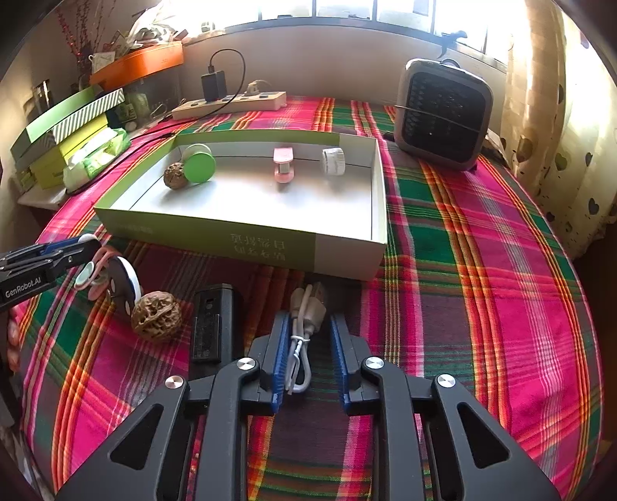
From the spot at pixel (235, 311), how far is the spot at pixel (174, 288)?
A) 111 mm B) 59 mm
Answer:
B)
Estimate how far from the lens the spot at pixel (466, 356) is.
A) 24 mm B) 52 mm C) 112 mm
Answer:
C)
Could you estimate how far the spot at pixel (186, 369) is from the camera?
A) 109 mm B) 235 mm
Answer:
A)
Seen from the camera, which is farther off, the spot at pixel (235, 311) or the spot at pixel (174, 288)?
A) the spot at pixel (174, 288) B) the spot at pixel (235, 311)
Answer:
A)
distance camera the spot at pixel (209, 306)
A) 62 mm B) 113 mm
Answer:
B)
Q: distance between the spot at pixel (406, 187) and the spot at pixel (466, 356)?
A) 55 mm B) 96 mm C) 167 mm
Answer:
C)
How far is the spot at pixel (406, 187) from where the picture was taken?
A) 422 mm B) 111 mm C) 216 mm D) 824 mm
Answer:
C)
